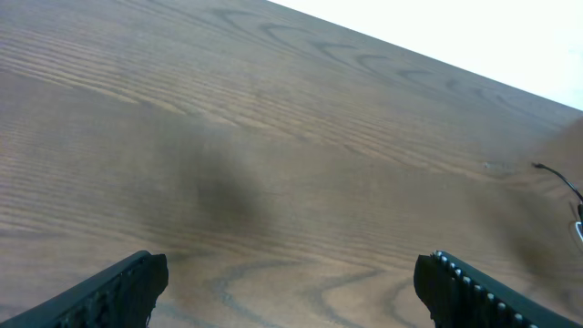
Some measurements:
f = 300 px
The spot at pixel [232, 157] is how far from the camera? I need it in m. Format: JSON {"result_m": 0.397}
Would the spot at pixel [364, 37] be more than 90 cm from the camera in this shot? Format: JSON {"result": false}
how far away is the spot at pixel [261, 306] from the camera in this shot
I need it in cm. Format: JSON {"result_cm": 31.6}
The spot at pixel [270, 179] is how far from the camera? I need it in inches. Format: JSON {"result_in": 15.7}
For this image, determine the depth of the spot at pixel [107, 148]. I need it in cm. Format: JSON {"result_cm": 34.5}
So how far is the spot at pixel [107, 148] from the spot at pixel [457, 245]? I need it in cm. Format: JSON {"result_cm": 50.3}
